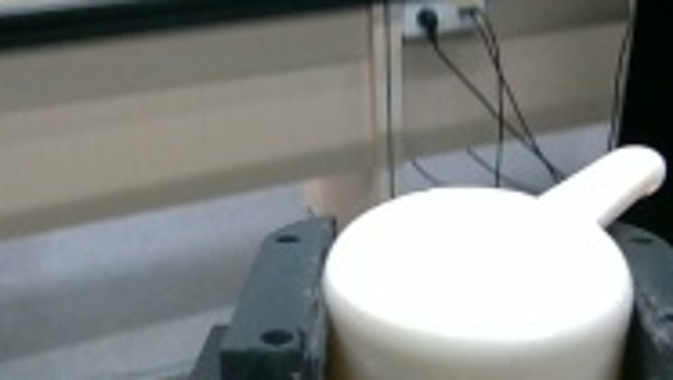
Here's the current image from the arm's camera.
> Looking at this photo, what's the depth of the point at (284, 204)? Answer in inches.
88.6 inches.
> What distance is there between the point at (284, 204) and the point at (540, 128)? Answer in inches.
31.8 inches.
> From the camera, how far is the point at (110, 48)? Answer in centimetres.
136.3 centimetres.
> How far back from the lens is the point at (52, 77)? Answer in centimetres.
134.6 centimetres.
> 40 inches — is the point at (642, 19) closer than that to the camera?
No.
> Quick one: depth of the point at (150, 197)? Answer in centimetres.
148.6 centimetres.
